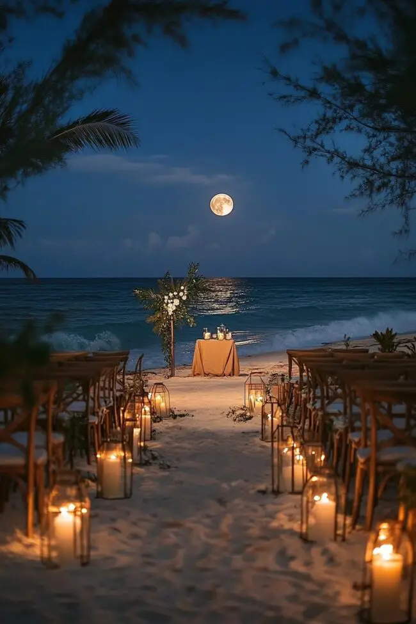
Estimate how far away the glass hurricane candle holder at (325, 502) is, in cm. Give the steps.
Opposite edges: (321, 472), (321, 542)
Actual size ≈ 35.7 cm
Size in the image = 542 - 472 = 70 px
Focal length ≈ 620 px
Depth = focal length * actual size / size in the image = 620 * 35.7 / 70 = 316.2 cm
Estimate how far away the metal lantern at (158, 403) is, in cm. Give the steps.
Opposite edges: (158, 382), (161, 419)
Actual size ≈ 40.8 cm
Size in the image = sqrt((161 - 158)^2 + (419 - 382)^2) = 37 px
Depth = focal length * actual size / size in the image = 620 * 40.8 / 37 = 683.7 cm
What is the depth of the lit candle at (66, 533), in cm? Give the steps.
Opposite edges: (66, 504), (66, 563)
Actual size ≈ 27.4 cm
Size in the image = 563 - 504 = 59 px
Depth = focal length * actual size / size in the image = 620 * 27.4 / 59 = 287.9 cm
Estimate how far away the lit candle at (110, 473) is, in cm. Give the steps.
Opposite edges: (112, 454), (112, 499)
Actual size ≈ 28.2 cm
Size in the image = 499 - 454 = 45 px
Depth = focal length * actual size / size in the image = 620 * 28.2 / 45 = 388.5 cm
